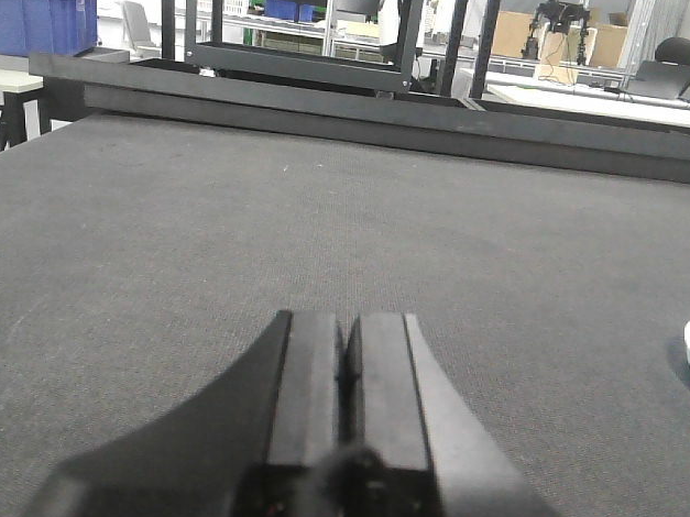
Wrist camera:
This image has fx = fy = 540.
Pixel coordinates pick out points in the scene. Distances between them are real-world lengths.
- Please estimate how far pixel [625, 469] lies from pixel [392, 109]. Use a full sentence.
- The 3D distance between pixel [625, 469] and pixel [392, 109] comes to 69.8 cm.
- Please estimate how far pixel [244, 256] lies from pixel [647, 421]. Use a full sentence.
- The 3D distance between pixel [244, 256] and pixel [647, 421] comes to 32.3 cm.
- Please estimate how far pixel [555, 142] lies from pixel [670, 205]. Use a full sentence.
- The 3D distance between pixel [555, 142] and pixel [670, 205] comes to 20.3 cm.
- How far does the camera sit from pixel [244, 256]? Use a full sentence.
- Pixel [244, 256] appears at a camera distance of 48.0 cm.
